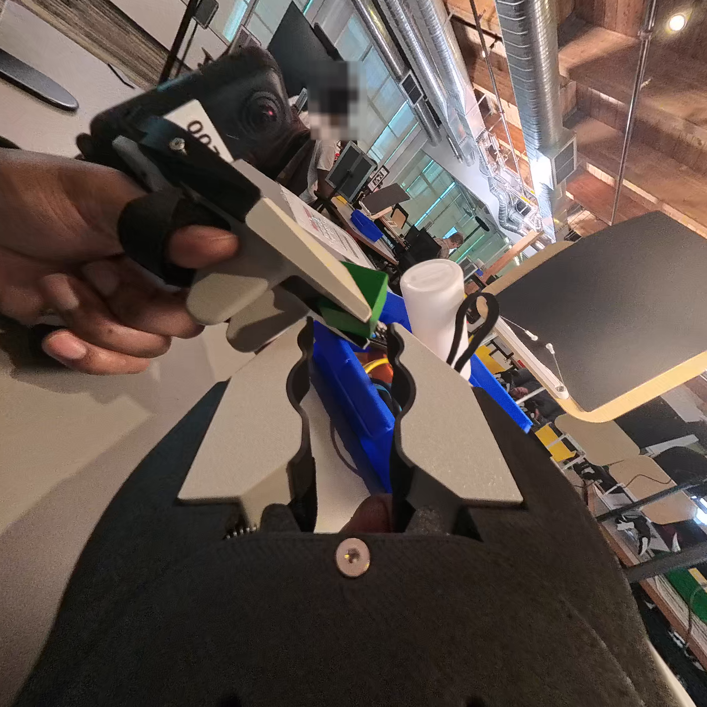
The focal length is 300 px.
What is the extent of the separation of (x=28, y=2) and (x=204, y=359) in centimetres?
441.3

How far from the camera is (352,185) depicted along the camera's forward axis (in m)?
2.12

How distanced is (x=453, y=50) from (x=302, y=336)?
20.499 ft

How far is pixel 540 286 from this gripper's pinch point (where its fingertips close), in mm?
622

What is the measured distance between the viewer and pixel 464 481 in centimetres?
6.7

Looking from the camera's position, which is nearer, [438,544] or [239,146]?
[438,544]

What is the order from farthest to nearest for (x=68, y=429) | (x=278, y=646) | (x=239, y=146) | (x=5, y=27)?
1. (x=5, y=27)
2. (x=239, y=146)
3. (x=68, y=429)
4. (x=278, y=646)

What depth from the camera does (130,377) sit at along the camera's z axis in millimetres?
183

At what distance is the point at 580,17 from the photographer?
9.966 feet

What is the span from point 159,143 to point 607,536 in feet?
6.25

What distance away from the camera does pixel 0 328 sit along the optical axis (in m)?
0.15

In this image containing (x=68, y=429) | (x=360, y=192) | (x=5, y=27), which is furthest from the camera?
(x=360, y=192)

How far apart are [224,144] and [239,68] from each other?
39mm

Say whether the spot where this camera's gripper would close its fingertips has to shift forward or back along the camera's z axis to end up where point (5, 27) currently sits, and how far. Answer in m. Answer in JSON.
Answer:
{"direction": "forward", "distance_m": 0.196}

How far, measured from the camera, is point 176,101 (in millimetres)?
162

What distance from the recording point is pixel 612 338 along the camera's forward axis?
536 millimetres

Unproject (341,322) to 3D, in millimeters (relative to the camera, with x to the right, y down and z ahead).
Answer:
(-6, -15, 143)

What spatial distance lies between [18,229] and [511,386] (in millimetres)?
2268

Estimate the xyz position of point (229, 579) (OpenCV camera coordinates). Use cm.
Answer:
(-2.0, 3.6, 4.7)

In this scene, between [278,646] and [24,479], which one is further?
[24,479]

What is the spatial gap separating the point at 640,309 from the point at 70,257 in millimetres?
764

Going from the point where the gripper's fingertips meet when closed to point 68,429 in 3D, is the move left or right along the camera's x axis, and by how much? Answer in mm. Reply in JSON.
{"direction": "left", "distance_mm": 138}

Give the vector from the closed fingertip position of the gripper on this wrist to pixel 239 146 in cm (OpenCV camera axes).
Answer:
(-7.3, -11.9, 4.1)

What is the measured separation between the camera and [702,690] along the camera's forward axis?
117.8cm

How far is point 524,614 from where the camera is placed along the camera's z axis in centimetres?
4.5

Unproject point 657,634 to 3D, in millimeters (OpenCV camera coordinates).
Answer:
(1309, 1209, 1277)

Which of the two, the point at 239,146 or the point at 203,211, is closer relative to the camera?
the point at 203,211
